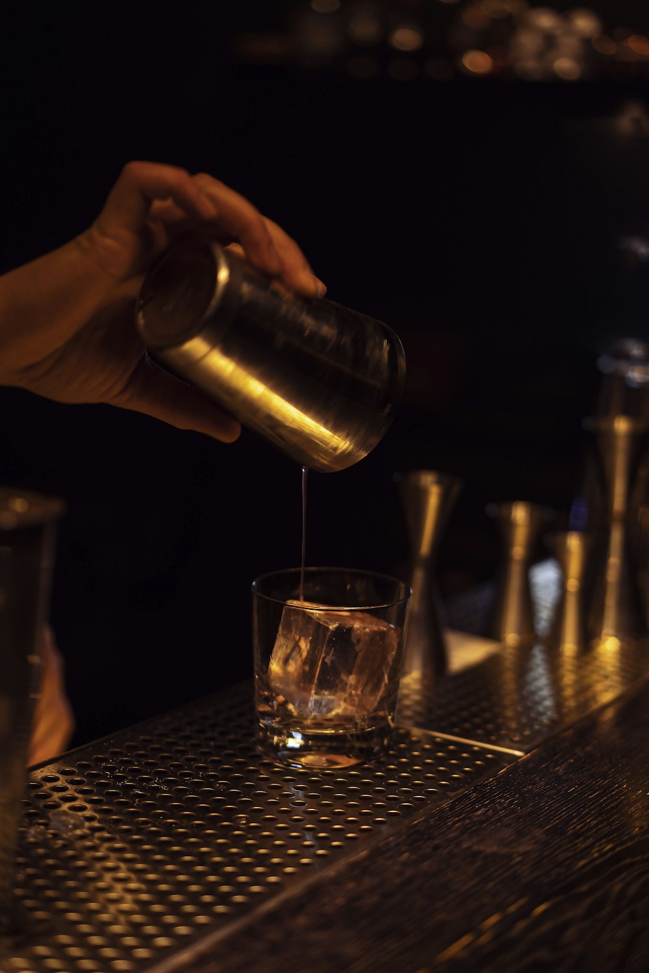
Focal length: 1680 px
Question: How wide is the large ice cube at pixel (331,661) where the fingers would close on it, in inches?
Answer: My estimate is 2 in.

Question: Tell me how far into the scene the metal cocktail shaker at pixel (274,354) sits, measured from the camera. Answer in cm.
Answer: It's roughly 76 cm from the lens.

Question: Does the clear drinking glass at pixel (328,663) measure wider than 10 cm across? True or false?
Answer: false

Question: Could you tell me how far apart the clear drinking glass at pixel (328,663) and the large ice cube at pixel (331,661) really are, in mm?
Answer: ~2 mm

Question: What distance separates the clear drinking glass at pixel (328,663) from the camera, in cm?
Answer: The clear drinking glass at pixel (328,663) sits about 83 cm away.

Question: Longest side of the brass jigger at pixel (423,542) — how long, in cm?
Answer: My estimate is 13 cm.

